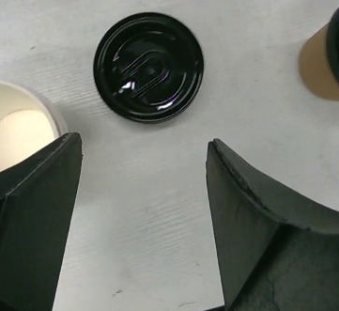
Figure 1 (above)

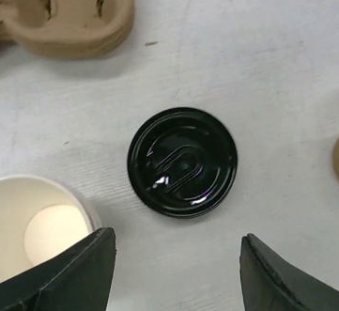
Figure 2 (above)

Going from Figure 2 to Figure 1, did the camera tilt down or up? down
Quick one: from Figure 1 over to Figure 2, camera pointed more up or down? up
